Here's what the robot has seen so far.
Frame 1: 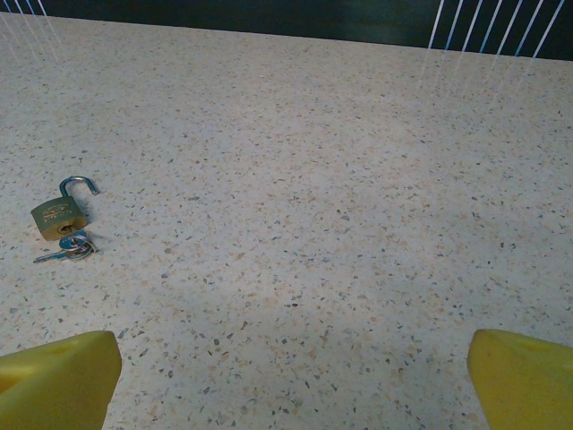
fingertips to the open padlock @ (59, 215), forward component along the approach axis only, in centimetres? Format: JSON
{"answer_cm": 12.4}

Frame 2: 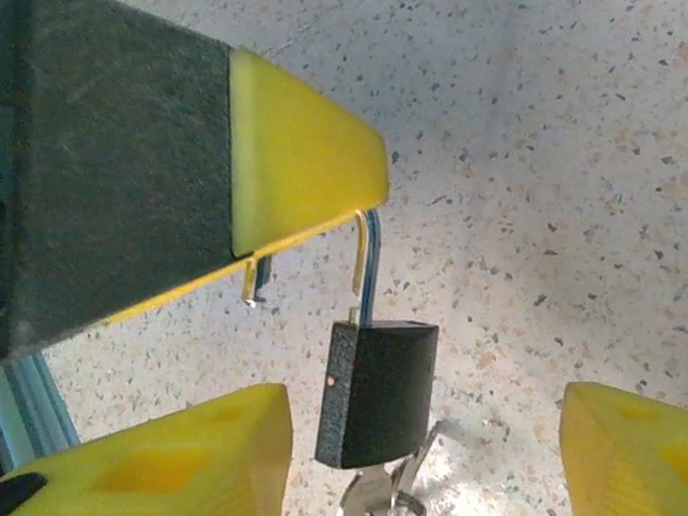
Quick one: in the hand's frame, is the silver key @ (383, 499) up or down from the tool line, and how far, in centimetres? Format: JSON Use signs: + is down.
{"down_cm": 4.8}

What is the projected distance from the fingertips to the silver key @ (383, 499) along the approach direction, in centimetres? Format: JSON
{"answer_cm": 1.9}

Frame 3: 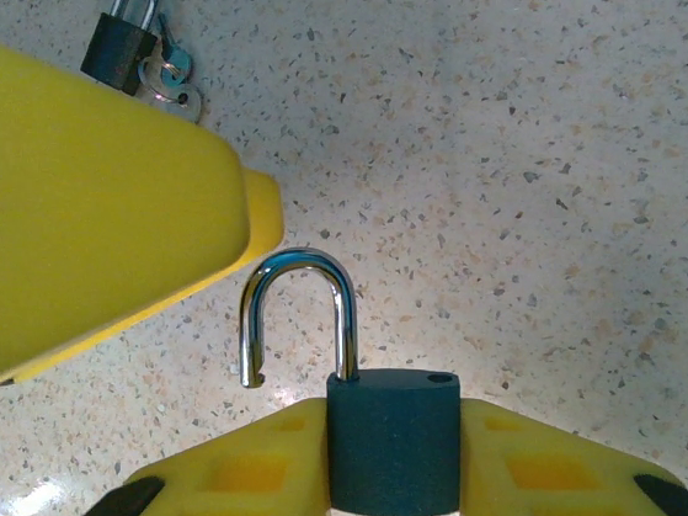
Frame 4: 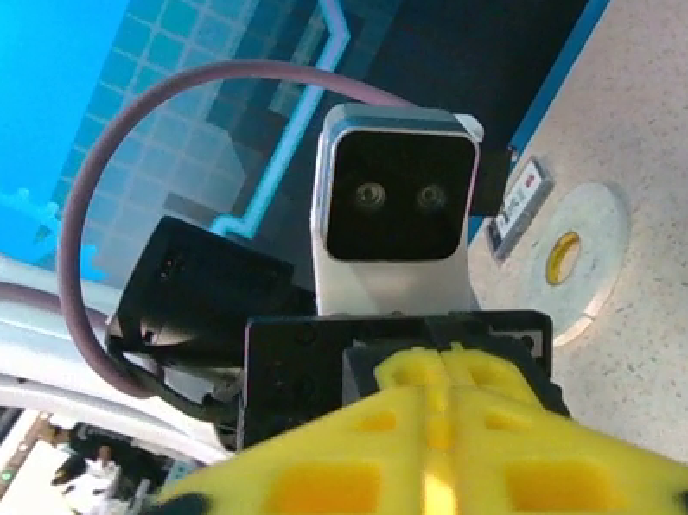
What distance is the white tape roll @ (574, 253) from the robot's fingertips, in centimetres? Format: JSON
{"answer_cm": 40.8}

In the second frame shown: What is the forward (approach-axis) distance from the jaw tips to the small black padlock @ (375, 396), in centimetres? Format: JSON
{"answer_cm": 1.5}

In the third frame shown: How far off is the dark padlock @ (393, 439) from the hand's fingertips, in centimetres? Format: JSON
{"answer_cm": 1.1}

